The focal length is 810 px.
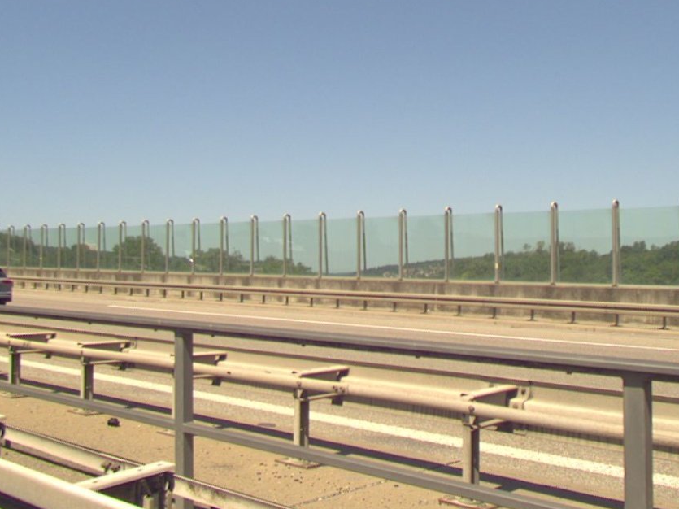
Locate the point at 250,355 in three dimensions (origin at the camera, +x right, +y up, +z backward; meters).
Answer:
(-1.51, -1.67, -13.82)

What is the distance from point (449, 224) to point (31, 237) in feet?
98.1

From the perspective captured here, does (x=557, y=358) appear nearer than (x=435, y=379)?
No

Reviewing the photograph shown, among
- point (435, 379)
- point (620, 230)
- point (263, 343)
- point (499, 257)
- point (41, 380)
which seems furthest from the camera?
point (499, 257)

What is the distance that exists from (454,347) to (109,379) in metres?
8.04

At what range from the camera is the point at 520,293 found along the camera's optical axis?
2578cm

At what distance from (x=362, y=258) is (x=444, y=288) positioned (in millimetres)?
3998

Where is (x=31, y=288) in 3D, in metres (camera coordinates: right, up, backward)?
(-8.99, -0.94, -23.72)

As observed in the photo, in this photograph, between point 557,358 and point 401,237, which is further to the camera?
point 401,237

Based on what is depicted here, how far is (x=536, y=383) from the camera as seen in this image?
35.6ft

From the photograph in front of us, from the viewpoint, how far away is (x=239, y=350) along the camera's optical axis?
14877mm

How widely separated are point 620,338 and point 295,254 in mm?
15279

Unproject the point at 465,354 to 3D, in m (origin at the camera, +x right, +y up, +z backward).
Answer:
(2.35, -1.80, -15.10)

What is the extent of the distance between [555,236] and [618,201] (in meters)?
2.22

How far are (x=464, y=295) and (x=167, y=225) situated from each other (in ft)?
55.3

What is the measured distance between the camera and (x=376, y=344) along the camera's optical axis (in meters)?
16.9

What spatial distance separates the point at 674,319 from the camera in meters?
22.5

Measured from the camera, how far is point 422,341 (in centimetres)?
1812

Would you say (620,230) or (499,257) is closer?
(620,230)

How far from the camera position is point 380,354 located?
14.7 m

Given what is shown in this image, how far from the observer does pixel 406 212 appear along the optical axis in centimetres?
2920

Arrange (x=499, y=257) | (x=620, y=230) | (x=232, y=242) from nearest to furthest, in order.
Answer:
1. (x=620, y=230)
2. (x=499, y=257)
3. (x=232, y=242)

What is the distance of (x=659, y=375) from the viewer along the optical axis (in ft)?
40.2
